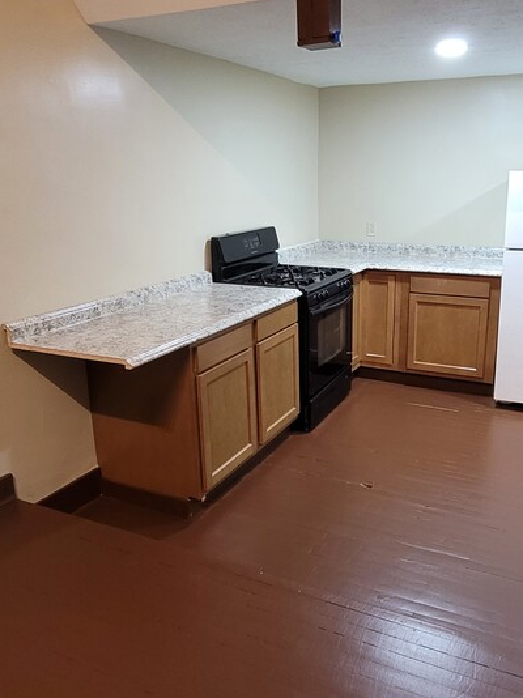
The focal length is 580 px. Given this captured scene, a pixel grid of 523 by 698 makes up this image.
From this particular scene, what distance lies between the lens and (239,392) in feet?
9.77

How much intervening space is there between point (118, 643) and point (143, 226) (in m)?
2.02

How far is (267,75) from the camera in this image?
408cm

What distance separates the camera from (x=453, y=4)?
7.83 ft

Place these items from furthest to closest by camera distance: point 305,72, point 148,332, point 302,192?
point 302,192 → point 305,72 → point 148,332

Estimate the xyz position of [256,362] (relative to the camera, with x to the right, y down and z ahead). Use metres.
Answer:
(-0.02, 0.07, 3.08)

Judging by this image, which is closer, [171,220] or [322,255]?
[171,220]

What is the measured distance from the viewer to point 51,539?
244cm

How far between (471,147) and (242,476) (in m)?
3.04

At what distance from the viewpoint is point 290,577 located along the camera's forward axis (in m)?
2.33

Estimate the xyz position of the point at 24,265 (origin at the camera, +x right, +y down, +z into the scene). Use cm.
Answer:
(-100, -36, 252)

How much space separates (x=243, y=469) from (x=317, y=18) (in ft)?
7.25

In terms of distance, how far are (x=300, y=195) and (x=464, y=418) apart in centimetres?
222

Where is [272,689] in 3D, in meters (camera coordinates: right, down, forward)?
(0.04, 1.02, 1.75)

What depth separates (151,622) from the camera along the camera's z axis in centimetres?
203

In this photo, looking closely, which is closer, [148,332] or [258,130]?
[148,332]

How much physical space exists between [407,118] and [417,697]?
13.3ft

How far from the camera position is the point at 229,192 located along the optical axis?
3810 mm

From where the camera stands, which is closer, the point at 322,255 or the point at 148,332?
the point at 148,332

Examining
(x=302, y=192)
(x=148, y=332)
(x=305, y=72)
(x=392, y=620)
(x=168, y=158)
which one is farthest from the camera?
(x=302, y=192)

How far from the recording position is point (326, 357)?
3828mm

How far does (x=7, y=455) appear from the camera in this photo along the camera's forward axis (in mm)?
2570

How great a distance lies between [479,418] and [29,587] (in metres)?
2.87
